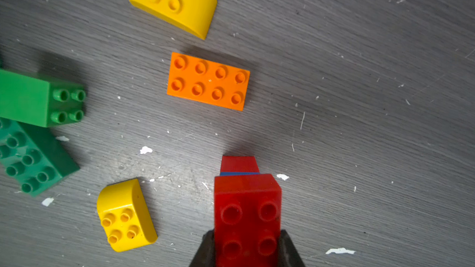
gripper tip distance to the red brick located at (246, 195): 1.1 inches
